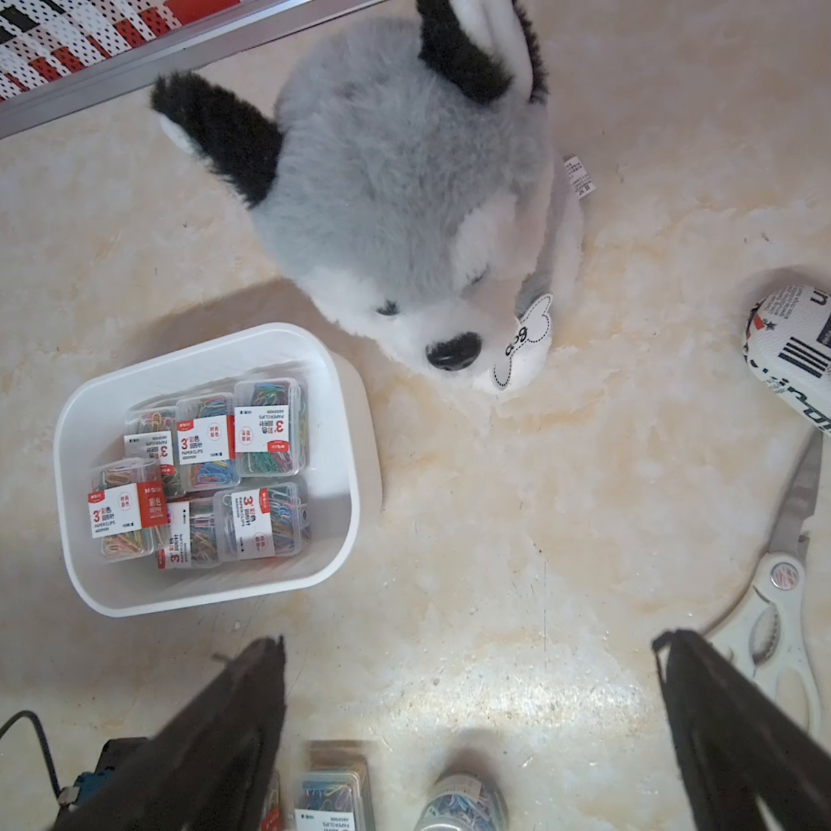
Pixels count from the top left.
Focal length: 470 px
> In which lateral direction, left or right, does the plush dog at (402, 185) sit relative to the gripper?
left
> What advance is still needed to bring the fingertips level with the white storage box at (120, 590) in metres? Round it. Just the number.
0.19
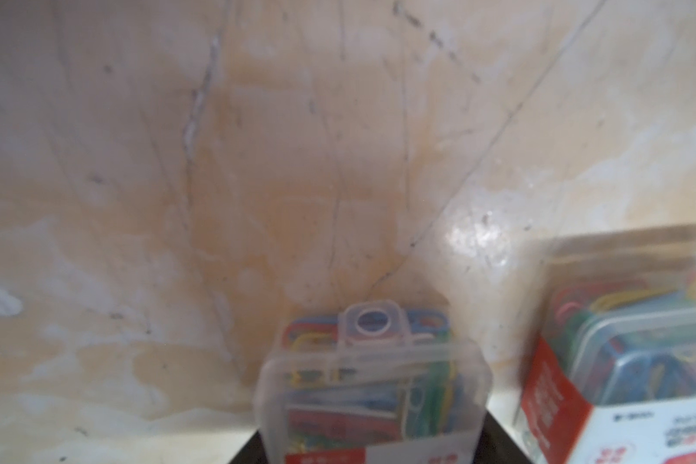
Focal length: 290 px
> In which lateral direction, left or right, does the storage box at (661, 358) sit relative to the gripper?
right
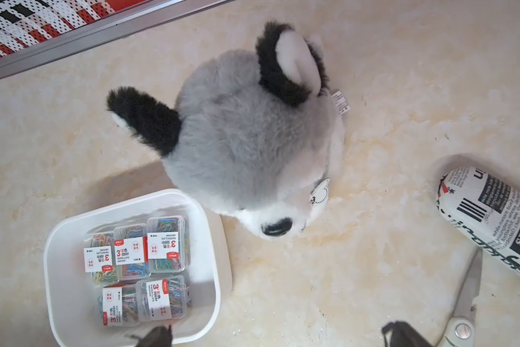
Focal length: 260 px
> In which lateral direction, left or right, does the white storage box at (84, 338) sit relative to the gripper?
left
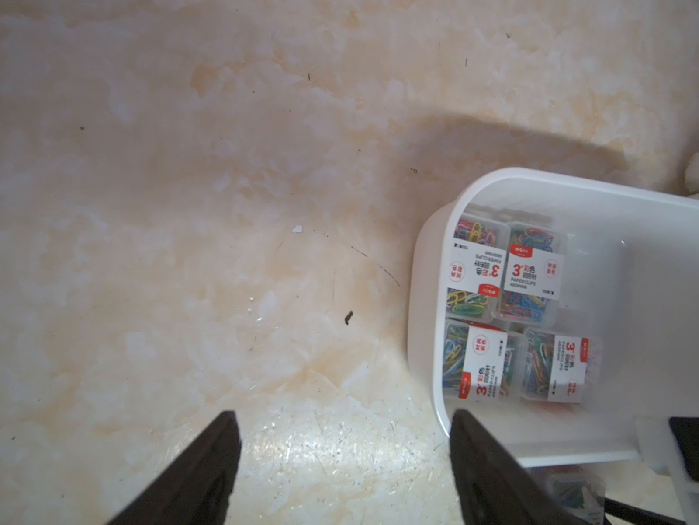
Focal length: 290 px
> In which lateral direction, left or right, does the shallow white plastic storage box at (654, 278) sit relative to the gripper?
right
